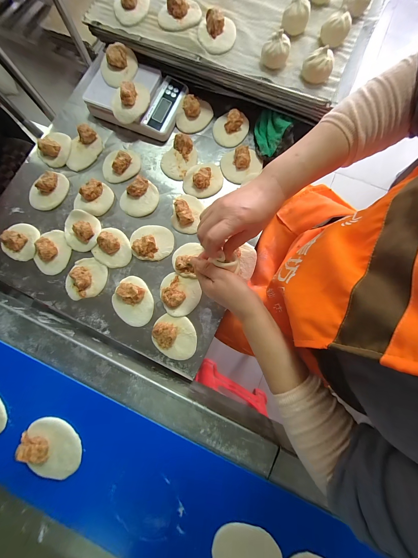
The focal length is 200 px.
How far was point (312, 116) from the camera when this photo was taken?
1.503ft

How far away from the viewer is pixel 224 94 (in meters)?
0.521

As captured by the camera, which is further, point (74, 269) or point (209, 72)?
point (209, 72)

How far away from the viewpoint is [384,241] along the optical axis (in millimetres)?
209

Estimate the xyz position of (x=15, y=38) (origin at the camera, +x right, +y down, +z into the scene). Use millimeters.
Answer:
(-1371, -1702, 1450)

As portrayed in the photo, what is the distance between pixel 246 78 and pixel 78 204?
1.519 ft

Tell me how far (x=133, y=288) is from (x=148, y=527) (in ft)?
1.291

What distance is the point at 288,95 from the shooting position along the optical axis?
1.437 ft

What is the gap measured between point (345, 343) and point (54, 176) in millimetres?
640

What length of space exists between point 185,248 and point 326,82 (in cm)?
45.5

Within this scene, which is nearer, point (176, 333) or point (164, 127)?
point (176, 333)

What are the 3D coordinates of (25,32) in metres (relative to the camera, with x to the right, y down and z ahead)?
(-1.340, -1.802, 1.499)

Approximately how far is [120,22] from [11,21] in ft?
6.446

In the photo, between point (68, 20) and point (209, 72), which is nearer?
point (209, 72)

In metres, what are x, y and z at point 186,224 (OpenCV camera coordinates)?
(-0.051, -0.122, 0.461)

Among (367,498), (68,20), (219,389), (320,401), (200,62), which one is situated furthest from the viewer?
(68,20)

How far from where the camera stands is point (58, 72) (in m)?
1.514

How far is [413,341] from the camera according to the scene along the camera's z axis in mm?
152

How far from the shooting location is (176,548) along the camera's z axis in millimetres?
317

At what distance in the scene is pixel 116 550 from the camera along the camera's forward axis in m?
0.324

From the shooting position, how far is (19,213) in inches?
18.88

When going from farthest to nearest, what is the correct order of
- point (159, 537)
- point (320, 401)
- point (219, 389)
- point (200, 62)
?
point (219, 389) > point (200, 62) > point (159, 537) > point (320, 401)

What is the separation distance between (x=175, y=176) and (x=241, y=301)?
363mm
